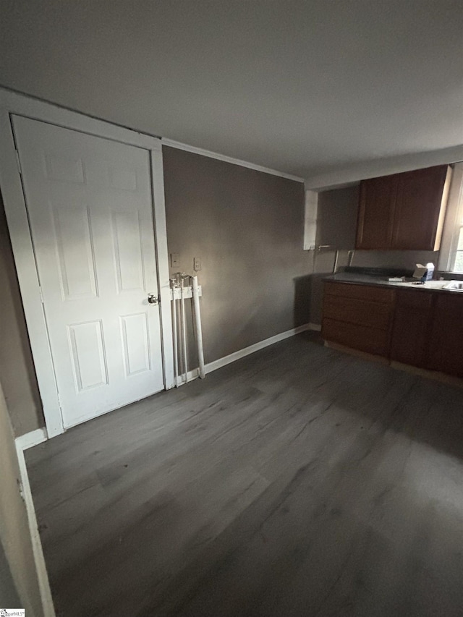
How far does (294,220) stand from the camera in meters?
3.73

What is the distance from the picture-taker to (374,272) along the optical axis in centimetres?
360

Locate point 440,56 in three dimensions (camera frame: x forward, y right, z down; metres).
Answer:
(1.28, 0.99, -1.20)

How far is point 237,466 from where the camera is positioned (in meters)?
1.72

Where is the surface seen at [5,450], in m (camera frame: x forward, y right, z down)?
(1.09, -0.91, 0.57)

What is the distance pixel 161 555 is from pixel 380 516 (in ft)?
3.62

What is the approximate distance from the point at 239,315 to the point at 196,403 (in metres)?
1.19

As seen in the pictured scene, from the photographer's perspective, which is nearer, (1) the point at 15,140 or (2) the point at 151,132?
(1) the point at 15,140

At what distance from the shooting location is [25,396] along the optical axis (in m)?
1.86

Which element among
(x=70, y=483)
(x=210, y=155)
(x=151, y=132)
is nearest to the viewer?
(x=70, y=483)

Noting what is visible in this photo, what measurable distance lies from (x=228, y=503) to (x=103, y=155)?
2428 millimetres

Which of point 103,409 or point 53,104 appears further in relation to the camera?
point 103,409

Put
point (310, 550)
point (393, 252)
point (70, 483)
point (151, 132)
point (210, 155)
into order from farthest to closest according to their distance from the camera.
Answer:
point (393, 252) → point (210, 155) → point (151, 132) → point (70, 483) → point (310, 550)

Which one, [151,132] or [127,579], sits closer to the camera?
[127,579]

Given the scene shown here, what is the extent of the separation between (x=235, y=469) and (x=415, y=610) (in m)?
0.97

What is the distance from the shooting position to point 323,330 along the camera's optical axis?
3.63m

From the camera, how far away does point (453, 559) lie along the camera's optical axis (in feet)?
3.94

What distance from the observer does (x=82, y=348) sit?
6.79ft

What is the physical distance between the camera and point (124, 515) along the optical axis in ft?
4.68

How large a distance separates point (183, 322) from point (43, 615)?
1.99 m

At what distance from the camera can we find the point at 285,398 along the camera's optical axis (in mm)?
2467

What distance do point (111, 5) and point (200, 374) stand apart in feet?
8.55

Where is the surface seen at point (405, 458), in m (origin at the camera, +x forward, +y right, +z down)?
(1.76, 1.13, 0.98)
